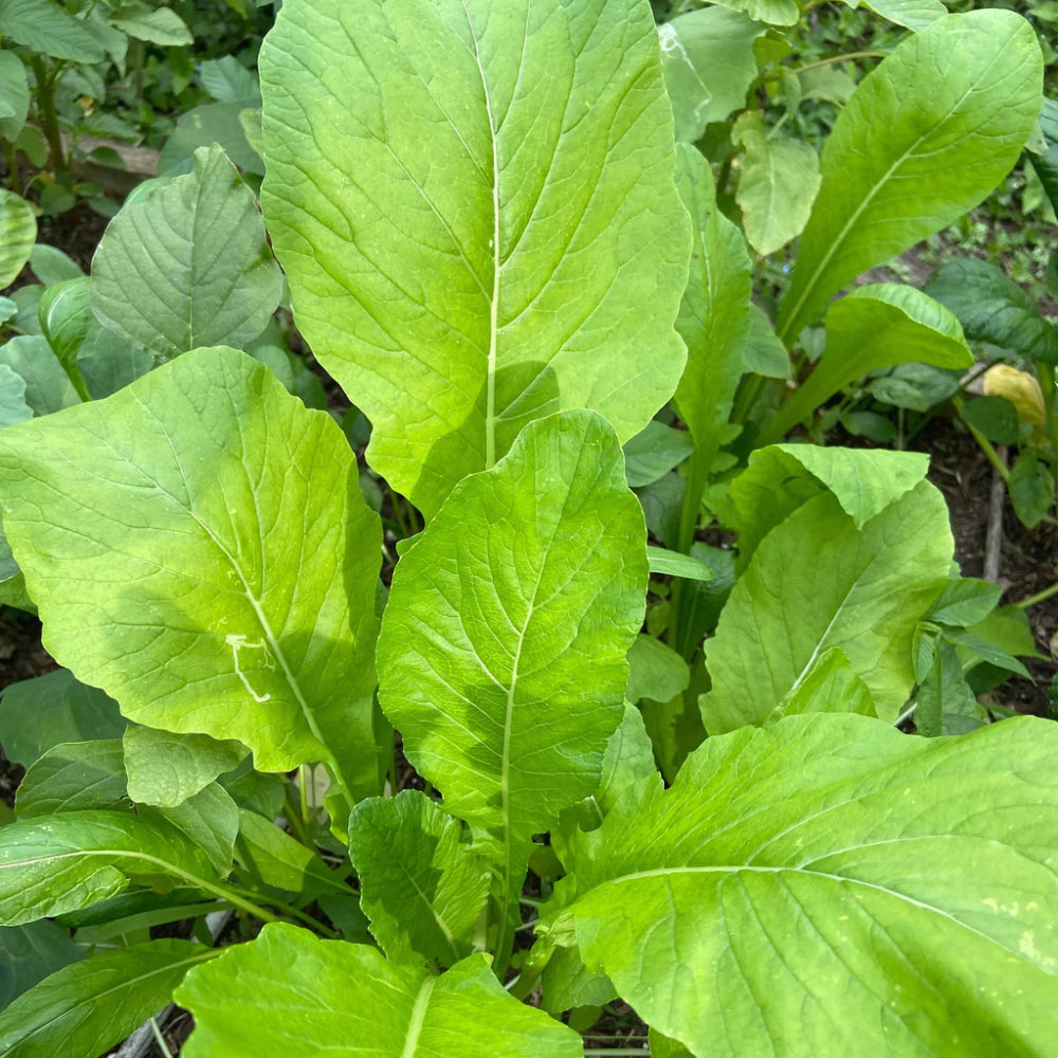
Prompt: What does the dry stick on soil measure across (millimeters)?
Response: around 9 mm

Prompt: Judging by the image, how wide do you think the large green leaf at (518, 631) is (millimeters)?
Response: around 89 mm

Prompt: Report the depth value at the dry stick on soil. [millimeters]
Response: around 896 mm

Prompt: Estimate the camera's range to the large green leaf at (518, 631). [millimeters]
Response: around 527 mm

